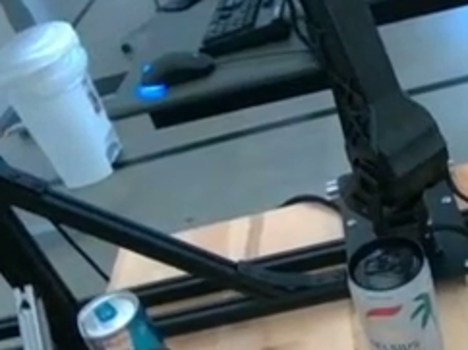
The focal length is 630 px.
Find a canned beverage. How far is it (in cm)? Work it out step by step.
Location: (389, 267)
Edge pixels: (368, 338), (437, 321)
Size in the image = √((437 − 368)² + (338 − 321)²) = 71 px
Physical size ≈ 5.0 cm
Distance from the camera = focal length × physical size ÷ size in the image = 630 × 5.0 ÷ 71 = 44.4 cm
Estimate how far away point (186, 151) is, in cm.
279.7
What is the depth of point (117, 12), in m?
3.855
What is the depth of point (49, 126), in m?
2.564
